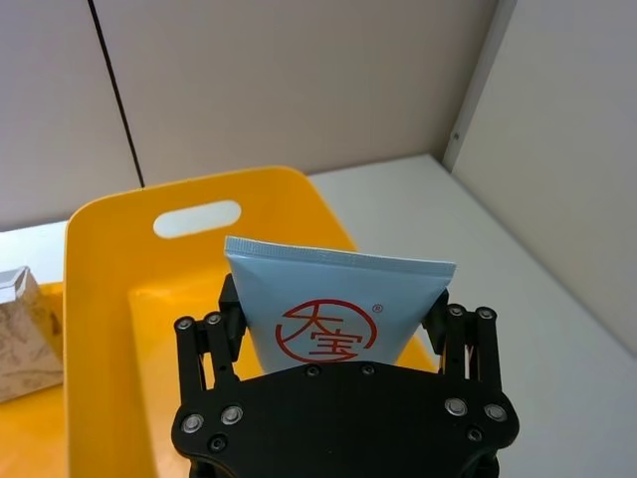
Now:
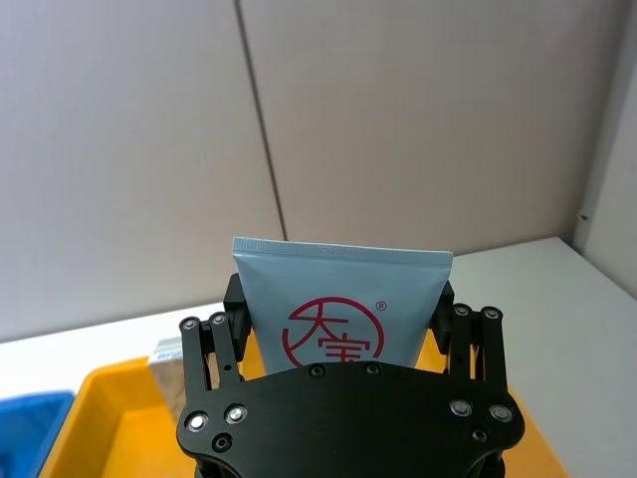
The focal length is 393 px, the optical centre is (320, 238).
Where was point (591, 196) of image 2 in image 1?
[466, 116]
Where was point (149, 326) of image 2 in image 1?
out of view
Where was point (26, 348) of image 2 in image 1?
out of view
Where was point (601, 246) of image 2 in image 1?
[467, 167]
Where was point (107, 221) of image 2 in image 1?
out of view
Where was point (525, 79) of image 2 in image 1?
out of view
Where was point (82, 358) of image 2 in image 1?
out of view
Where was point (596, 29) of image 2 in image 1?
out of view
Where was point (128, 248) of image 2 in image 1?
out of view
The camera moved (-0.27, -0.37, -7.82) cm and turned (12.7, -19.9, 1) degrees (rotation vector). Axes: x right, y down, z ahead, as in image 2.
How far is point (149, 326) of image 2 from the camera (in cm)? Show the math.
Same point in image 1: out of view, so can't triangulate
Depth by eye ≈ 53.8 cm
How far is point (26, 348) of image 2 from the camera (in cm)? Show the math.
Same point in image 1: out of view, so can't triangulate
Depth by eye ≈ 50.4 cm
